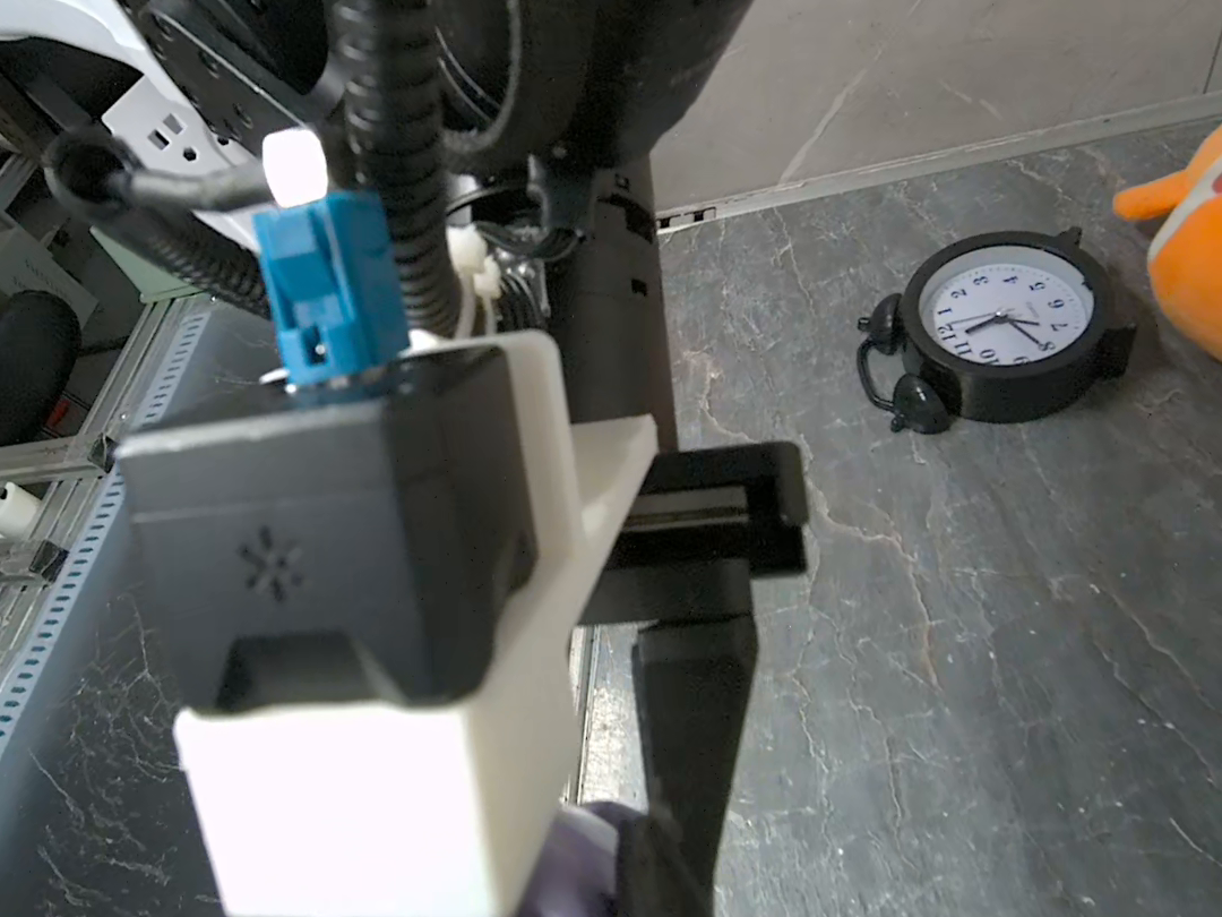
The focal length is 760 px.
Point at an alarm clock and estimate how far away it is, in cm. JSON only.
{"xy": [1000, 330], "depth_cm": 43.5}
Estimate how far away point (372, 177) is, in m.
0.083
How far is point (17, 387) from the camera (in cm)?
111.3
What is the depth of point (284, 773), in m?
0.068
